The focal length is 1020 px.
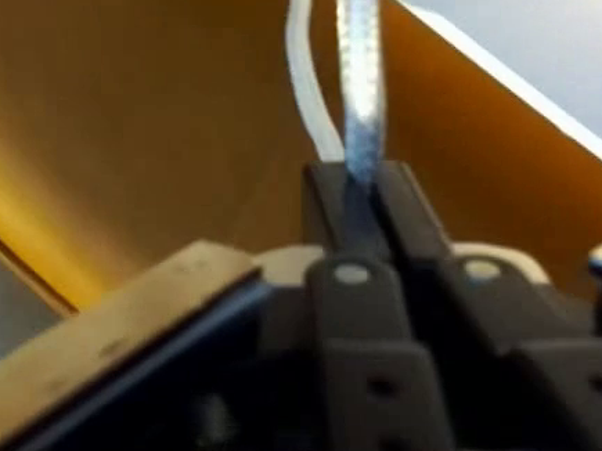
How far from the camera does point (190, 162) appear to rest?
1.327ft

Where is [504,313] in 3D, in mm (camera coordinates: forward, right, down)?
(127, 24, 10)

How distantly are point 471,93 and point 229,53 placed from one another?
0.438 ft

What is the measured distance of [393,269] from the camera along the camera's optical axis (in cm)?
13.8

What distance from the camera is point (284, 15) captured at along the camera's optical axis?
0.462 meters

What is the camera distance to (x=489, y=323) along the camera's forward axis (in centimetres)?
12.4

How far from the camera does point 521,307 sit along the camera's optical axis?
0.132 m

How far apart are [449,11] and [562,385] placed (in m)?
0.303

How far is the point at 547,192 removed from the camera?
1.670 feet

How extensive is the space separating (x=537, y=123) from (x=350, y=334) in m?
0.421

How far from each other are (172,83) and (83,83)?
0.133 feet

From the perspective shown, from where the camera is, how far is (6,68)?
1.206 ft

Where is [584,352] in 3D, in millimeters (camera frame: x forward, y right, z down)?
(114, 30, 13)

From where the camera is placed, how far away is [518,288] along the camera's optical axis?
13.6cm

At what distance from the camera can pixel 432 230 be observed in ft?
0.491

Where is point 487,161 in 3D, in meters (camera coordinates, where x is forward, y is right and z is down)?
(0.498, 0.088, -0.032)

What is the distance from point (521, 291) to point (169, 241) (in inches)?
10.36

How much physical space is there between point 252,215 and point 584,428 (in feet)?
1.032
